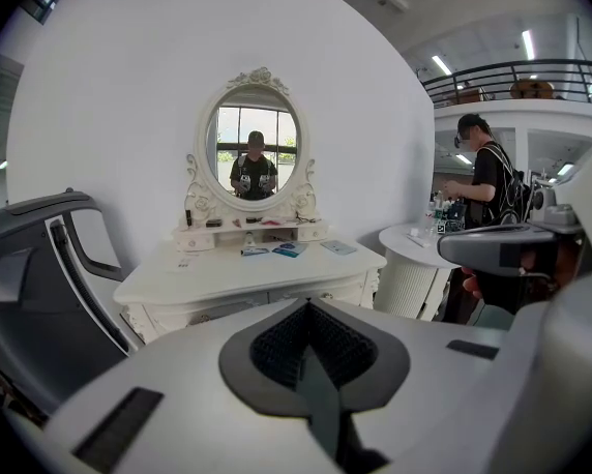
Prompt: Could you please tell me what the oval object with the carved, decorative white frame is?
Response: It is a mirror.

Prompt: From the camera's point of view, which is nearer: the spot at (x=438, y=118) or the spot at (x=244, y=129)? Answer in a sentence.
Response: The spot at (x=244, y=129) is closest.

Prompt: Checking: how far is the spot at (x=258, y=259) from my camera right now? Tell me briefly.
Response: Depth: 59 centimetres.

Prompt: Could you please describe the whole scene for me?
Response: This is a bright indoor space with white walls, where an ornate white piece of furniture with drawers stands against the wall and has small items on top. To the right, a person in a dark cap and dark shirt stands beside a round white table with bottles on it. Parts of robotic equipment fill the foreground and sides, and a railing runs along an upper level in the background.

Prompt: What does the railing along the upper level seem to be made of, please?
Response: The railing seems to be made of dark metal.

Prompt: By how much does the camera's distance to the spot at (x=415, y=195) exceed its distance to the table located at (x=247, y=277)? Answer in a sentence.
Response: The spot at (x=415, y=195) is farther by 70 centimetres.

